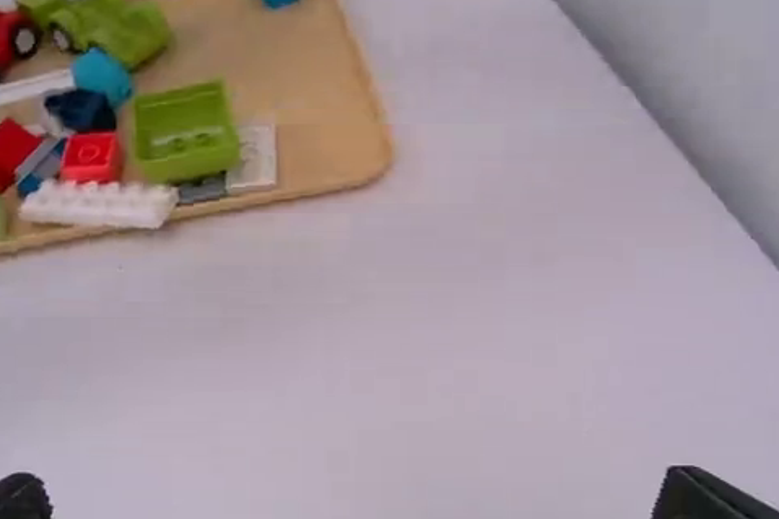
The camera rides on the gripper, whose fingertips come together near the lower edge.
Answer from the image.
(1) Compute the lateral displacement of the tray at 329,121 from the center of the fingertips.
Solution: left by 1.9 cm
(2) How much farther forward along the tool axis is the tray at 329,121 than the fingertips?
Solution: 39.1 cm
